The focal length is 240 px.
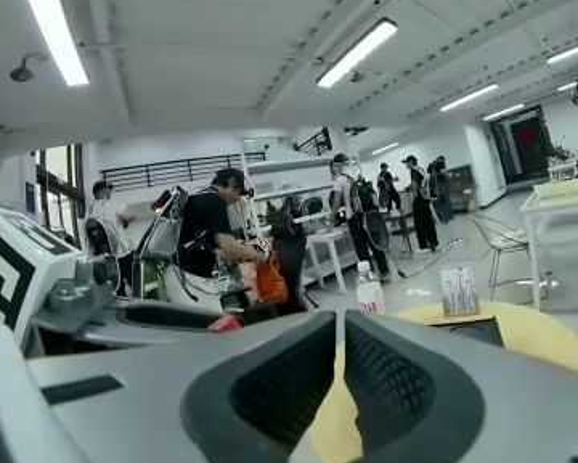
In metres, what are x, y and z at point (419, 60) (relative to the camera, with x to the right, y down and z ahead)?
(1.799, -2.470, 2.614)

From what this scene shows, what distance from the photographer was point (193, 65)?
7.563ft

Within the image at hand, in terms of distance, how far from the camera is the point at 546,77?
2394 millimetres

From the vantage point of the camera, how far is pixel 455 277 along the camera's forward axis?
57.4 cm

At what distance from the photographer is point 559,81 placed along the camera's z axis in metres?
2.22

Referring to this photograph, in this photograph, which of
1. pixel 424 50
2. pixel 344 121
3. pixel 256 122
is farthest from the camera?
pixel 344 121

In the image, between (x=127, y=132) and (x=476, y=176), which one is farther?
(x=476, y=176)

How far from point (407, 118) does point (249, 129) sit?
3.17 meters

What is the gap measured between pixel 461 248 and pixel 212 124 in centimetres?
410.0

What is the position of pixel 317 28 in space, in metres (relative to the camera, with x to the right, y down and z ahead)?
(0.187, -2.042, 1.949)

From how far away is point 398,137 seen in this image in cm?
440.4

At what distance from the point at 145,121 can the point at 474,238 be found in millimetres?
5100

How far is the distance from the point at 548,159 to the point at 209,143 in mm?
7254

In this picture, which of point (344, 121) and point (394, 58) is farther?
point (344, 121)

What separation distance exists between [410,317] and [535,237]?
129.3 centimetres

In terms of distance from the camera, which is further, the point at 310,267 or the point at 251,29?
the point at 310,267

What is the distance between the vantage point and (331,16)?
1724 mm

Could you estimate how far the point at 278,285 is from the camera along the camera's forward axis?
1.69 m

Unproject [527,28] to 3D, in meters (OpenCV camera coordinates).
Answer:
(3.034, -2.668, 1.513)

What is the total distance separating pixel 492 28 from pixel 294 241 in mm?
3482

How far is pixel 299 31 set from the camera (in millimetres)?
1989

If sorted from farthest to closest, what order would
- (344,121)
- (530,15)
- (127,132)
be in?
(344,121)
(127,132)
(530,15)

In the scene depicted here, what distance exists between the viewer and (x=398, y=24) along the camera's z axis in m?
1.88
